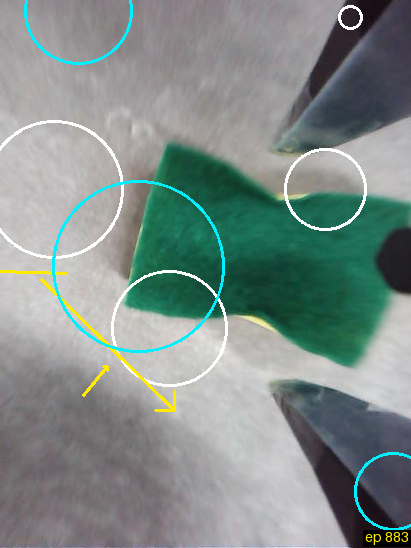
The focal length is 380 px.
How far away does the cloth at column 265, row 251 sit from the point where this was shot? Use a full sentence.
In camera coordinates, the cloth at column 265, row 251 has a depth of 149 mm.
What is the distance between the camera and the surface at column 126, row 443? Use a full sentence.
The surface at column 126, row 443 has a depth from the camera of 192 mm.
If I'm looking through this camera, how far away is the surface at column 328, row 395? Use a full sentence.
Seen from the camera, the surface at column 328, row 395 lies at a depth of 117 mm.
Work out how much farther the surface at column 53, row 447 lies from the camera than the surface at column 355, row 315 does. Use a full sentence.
Relative to the surface at column 355, row 315, the surface at column 53, row 447 is further back by 43 mm.
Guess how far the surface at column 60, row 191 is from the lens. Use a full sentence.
The surface at column 60, row 191 lies at roughly 184 mm from the camera.
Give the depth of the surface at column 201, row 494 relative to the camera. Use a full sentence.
The camera sees the surface at column 201, row 494 at a depth of 193 mm.
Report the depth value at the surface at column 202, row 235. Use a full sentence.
Relative to the camera, the surface at column 202, row 235 sits at a depth of 147 mm.
